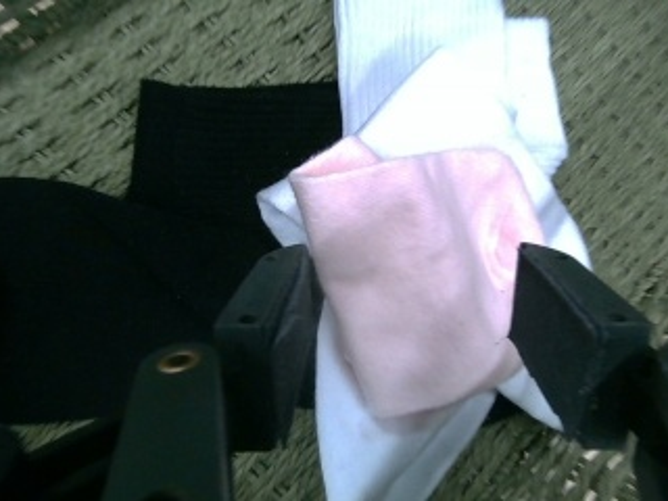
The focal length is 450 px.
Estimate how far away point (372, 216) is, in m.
0.127
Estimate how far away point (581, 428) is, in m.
0.075
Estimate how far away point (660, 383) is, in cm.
6.5
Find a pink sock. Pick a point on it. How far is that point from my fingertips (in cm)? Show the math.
Where the fingertips would meet: pixel (408, 280), depth ≈ 11.4 cm
Pink sock: pixel (420, 222), depth ≈ 13.1 cm
Ahead = object depth - fingertip depth = 13.1 - 11.4 = 1.7 cm
Right of the fingertips ≈ 0.5 cm
Down from the fingertips ≈ -1.6 cm
Straight-line distance = √(ahead² + right² + down²) = √(1.7² + 0.5² + (-1.6)²) = 2.4 cm
